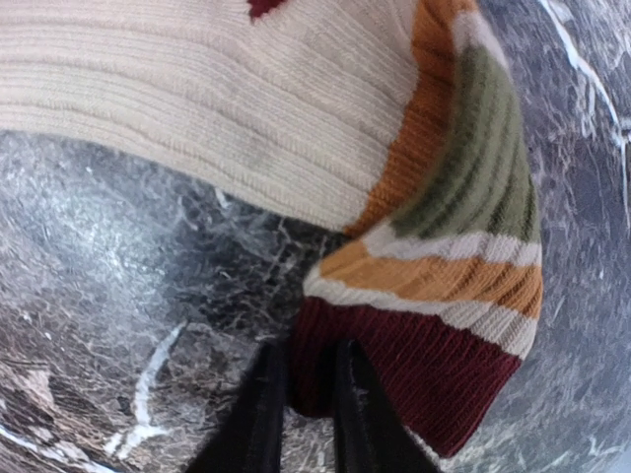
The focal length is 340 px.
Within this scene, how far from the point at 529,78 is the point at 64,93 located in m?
0.130

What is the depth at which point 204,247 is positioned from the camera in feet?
0.263

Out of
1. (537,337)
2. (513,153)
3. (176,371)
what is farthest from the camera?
(537,337)

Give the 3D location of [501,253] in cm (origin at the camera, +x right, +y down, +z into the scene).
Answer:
(4.8, 0.4, 7.3)

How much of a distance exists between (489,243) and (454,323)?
2.6 cm

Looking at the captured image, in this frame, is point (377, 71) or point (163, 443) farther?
point (163, 443)

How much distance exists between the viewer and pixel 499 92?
62 millimetres

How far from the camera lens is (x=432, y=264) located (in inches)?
2.88

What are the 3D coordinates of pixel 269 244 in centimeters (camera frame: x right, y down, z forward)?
(-0.9, 0.2, 8.3)

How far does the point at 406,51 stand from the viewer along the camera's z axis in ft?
0.226

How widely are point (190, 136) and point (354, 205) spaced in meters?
0.041

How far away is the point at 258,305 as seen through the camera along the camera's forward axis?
0.086m

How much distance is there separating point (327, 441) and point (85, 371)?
0.085m

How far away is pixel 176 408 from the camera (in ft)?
0.301

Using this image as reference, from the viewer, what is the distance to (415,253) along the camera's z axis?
72 mm

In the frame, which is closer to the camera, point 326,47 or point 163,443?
point 326,47

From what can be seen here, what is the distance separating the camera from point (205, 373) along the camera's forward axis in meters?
0.090

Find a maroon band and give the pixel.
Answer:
(414, 365)
